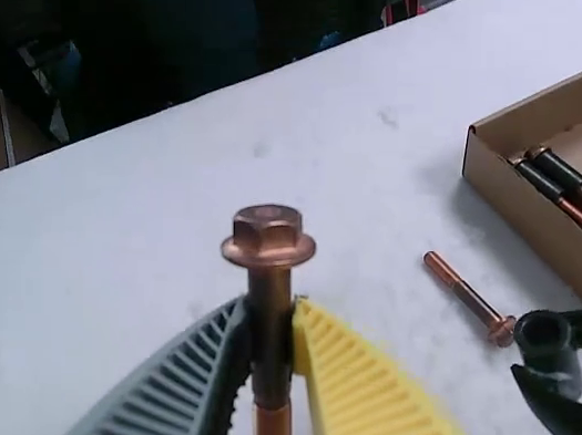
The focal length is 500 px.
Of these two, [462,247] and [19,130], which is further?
[19,130]

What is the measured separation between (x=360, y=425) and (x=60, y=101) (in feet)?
2.43

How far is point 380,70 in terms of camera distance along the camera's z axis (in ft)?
1.49

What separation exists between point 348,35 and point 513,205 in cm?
51.0

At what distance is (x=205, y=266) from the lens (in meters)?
0.35

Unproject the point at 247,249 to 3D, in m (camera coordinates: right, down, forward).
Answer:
(-0.009, 0.007, 0.108)

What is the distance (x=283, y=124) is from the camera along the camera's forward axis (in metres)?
0.43

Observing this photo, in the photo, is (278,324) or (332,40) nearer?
(278,324)

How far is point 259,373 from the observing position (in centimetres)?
11.5

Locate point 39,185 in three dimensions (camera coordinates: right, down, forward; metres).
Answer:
(-0.218, -0.028, 0.435)

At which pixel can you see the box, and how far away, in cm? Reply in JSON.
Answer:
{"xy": [541, 231], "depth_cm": 30.9}

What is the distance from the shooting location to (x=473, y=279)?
1.042ft

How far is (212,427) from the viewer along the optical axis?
0.289 ft

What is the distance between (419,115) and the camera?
16.25 inches

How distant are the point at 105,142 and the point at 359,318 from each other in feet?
0.94

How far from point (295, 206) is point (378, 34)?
0.22 metres

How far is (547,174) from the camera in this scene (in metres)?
0.34

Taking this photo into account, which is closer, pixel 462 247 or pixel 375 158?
pixel 462 247
